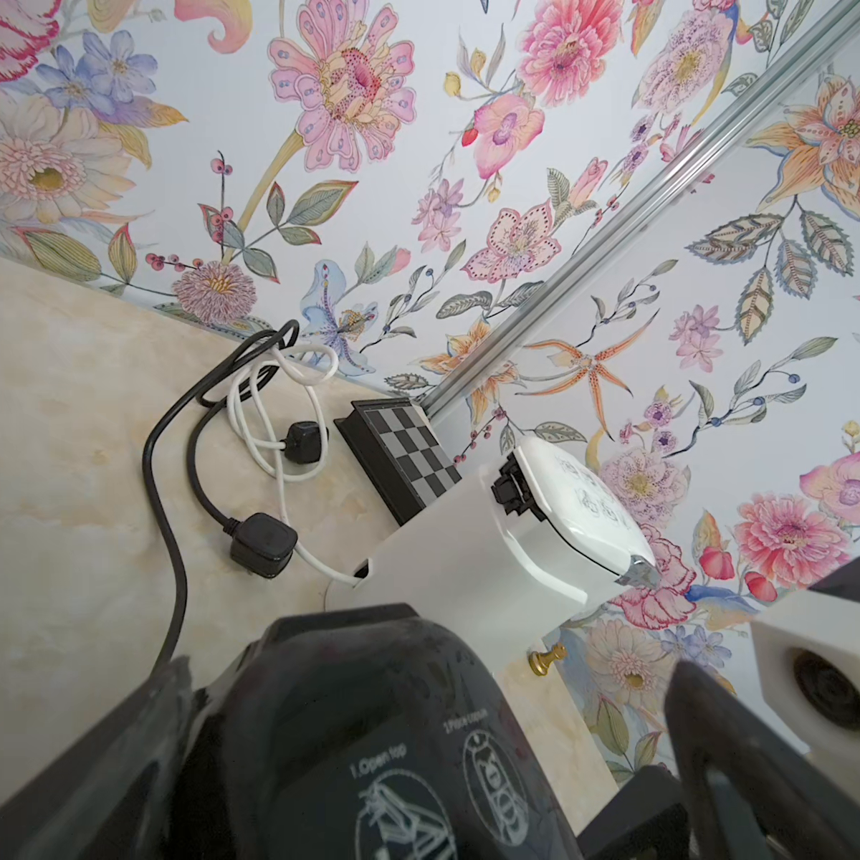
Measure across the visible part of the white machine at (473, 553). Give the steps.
Actual size ≈ 12.9 cm
Endpoints: (438, 499), (532, 643)
Size in pixels = √((532 − 438)² + (643 − 499)²) = 172 px
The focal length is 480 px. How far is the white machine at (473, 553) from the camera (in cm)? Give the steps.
Distance from the camera = focal length × actual size / size in pixels = 480 × 12.9 / 172 = 36.0 cm
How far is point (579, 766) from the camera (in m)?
0.570
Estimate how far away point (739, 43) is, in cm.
64.1
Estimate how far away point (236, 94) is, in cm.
41.9
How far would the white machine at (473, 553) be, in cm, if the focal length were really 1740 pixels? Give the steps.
Distance from the camera = focal length × actual size / size in pixels = 1740 × 12.9 / 172 = 130.5 cm
